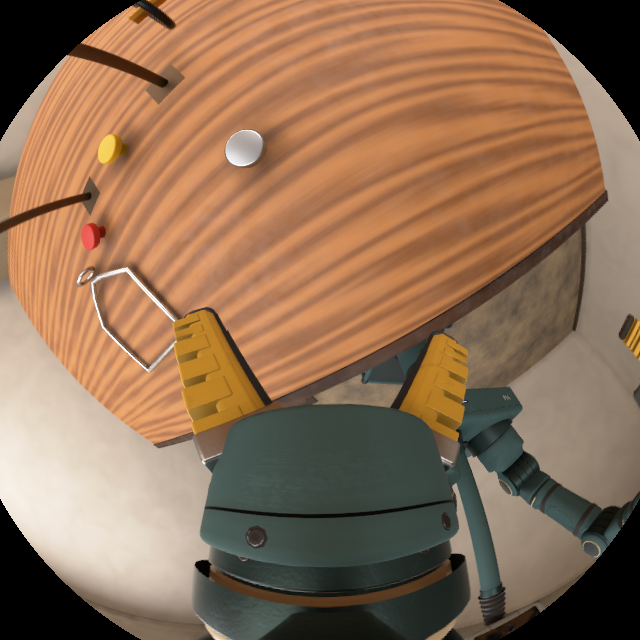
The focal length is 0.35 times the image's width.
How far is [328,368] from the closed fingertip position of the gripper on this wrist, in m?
0.40

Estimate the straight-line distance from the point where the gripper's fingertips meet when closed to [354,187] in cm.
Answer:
29.3

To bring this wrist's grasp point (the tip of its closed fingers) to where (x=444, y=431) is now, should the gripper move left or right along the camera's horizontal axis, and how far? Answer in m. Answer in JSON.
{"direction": "right", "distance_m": 0.037}

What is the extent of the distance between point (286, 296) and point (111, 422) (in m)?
2.58

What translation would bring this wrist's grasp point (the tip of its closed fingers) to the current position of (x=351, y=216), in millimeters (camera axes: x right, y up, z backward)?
(48, 180, -211)

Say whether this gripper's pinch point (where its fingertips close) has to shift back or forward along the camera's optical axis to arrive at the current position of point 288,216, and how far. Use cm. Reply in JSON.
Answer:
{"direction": "forward", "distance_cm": 21.0}

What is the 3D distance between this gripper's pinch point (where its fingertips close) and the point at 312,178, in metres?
0.29

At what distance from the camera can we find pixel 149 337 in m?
0.46

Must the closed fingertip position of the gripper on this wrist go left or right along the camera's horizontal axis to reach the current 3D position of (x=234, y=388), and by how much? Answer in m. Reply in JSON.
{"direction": "left", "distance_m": 0.030}

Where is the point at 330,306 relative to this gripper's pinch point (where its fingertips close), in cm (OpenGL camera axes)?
(1.7, 3.8, -30.1)

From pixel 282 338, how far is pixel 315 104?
44.4cm

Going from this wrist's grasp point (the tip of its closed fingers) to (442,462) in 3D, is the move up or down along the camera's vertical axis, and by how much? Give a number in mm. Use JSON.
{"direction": "down", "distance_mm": 25}

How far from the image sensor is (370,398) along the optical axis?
1867mm

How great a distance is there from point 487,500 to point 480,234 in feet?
8.43

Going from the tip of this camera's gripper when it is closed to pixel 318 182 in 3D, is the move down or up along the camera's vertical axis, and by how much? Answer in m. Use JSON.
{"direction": "up", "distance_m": 0.226}

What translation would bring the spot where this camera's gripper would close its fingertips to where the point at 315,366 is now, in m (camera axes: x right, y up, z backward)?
(-0.013, -0.095, -0.386)

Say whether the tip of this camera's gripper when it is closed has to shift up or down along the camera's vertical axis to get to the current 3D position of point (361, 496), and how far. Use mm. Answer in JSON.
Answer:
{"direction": "down", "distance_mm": 16}

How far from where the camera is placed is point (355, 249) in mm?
359

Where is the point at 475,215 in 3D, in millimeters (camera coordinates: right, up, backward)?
(294, 198, -313)

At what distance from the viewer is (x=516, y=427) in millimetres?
1546
